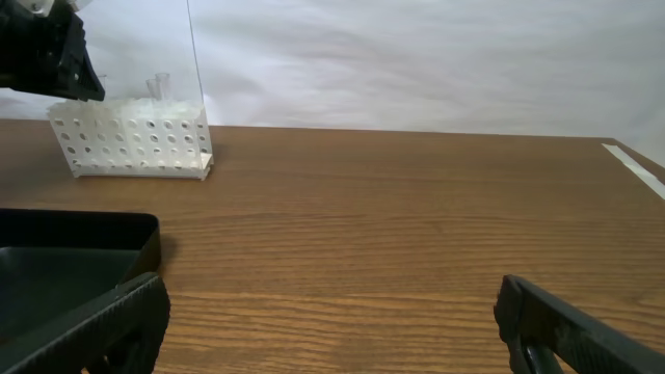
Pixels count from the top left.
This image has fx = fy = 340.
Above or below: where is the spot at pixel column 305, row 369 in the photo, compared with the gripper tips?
The spot at pixel column 305, row 369 appears below the gripper tips in the photo.
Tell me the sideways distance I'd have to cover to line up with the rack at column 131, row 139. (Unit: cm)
Around 26 cm to the left.
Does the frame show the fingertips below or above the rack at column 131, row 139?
The fingertips appear below the rack at column 131, row 139 in the frame.
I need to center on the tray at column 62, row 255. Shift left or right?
It's left for the tray at column 62, row 255.
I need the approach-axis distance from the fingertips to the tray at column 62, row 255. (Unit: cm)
Around 18 cm to go.
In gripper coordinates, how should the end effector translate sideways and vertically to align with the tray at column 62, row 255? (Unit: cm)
Shift 27 cm to the left and 14 cm down.
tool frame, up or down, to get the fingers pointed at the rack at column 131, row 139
In the gripper's own frame, pointing straight at the rack at column 131, row 139 requires the gripper to move down.
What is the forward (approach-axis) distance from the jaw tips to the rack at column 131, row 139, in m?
Around 0.33 m forward.
